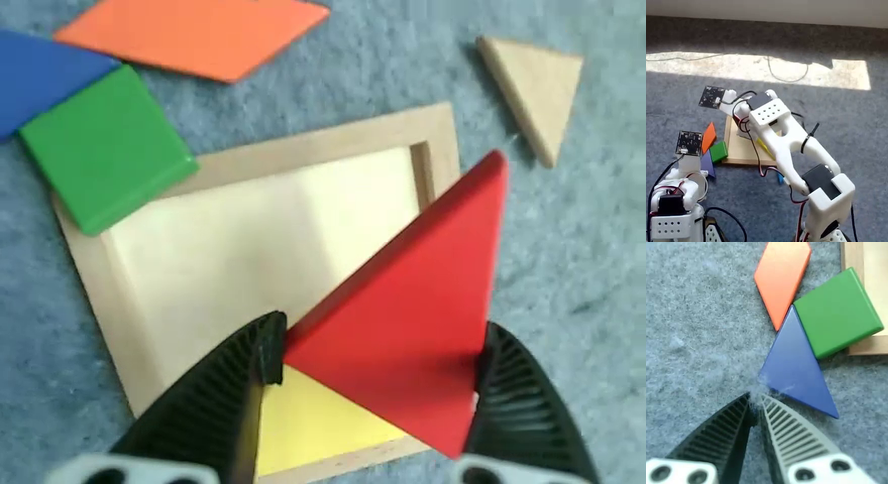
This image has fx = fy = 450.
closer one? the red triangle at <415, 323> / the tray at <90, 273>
red triangle
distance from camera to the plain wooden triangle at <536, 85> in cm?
14.1
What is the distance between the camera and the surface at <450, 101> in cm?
14.7
